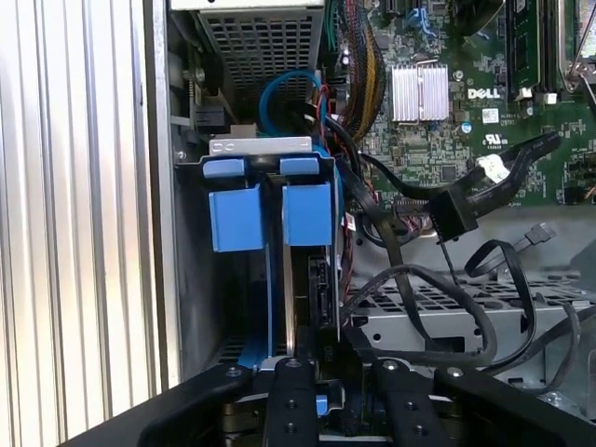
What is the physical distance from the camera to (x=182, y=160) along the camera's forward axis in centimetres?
15.9

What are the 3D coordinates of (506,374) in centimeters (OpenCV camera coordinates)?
(12.2, 8.6, 21.4)

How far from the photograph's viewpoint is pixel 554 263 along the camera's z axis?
309mm

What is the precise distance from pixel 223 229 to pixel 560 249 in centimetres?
29.4

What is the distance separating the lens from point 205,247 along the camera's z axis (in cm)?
20.2

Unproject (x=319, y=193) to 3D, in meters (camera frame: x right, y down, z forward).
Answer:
(0.009, -0.015, 0.158)

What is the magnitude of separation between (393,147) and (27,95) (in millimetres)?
310

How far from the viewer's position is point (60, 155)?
1.022ft

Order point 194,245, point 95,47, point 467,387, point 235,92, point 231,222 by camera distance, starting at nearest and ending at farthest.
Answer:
1. point 467,387
2. point 231,222
3. point 194,245
4. point 235,92
5. point 95,47

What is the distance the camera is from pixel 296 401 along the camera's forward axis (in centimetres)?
9.0

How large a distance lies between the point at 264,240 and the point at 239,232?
0.012m

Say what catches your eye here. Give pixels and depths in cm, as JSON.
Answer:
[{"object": "motherboard", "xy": [419, 154], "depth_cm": 29.3}]

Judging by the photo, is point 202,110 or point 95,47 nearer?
point 202,110

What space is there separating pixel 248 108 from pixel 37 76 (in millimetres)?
200

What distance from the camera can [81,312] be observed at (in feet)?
1.034

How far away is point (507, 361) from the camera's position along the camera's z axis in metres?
0.202

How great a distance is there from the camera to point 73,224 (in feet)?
1.027

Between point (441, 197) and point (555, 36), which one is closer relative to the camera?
point (441, 197)
